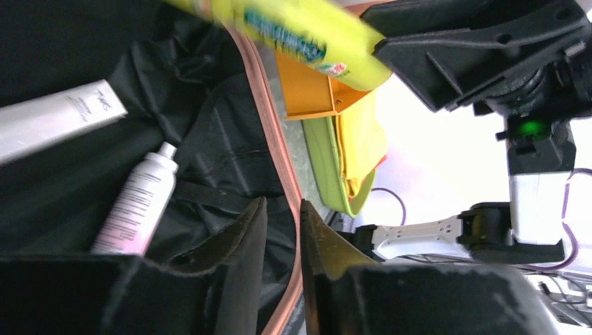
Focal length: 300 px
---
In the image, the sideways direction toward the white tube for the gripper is left.
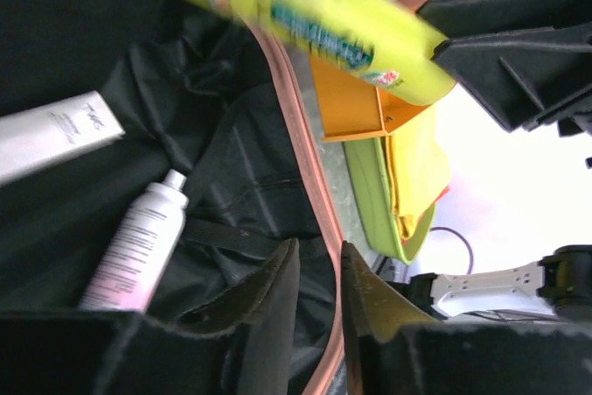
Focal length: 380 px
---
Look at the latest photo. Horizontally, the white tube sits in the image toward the left.
